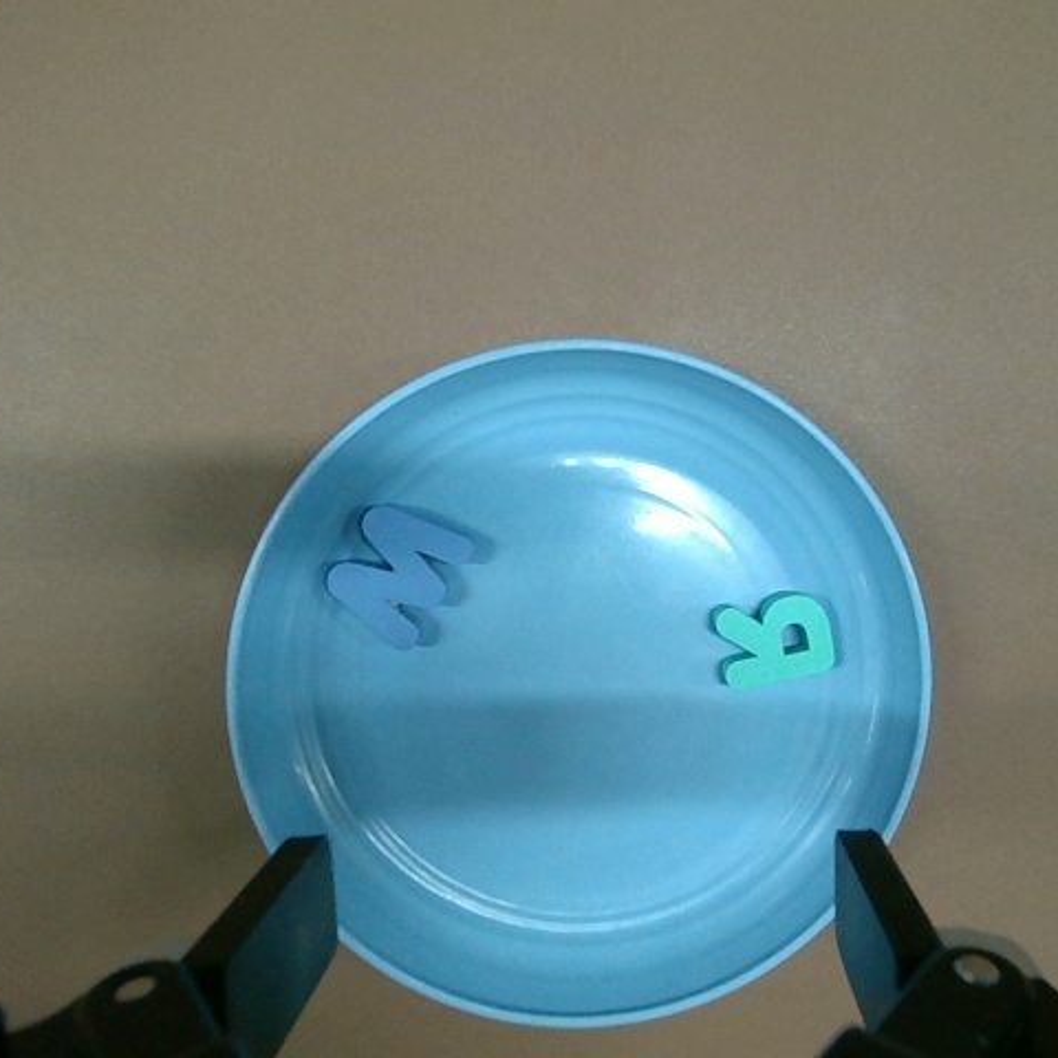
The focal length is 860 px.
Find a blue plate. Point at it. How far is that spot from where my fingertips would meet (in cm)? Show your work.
Where the fingertips would meet: at (585, 843), depth: about 16.4 cm
Blue plate: at (580, 649), depth: about 25.9 cm
Ahead = object depth - fingertip depth = 25.9 - 16.4 = 9.5 cm
Right of the fingertips: about -0.7 cm
Down from the fingertips: about -2.4 cm
Straight-line distance = sqrt(ahead^2 + right^2 + down^2) = sqrt(9.5^2 + (-0.7)^2 + (-2.4)^2) = 9.8 cm
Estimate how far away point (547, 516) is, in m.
0.254
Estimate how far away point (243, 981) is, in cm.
11.6
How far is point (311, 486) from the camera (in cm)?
22.7
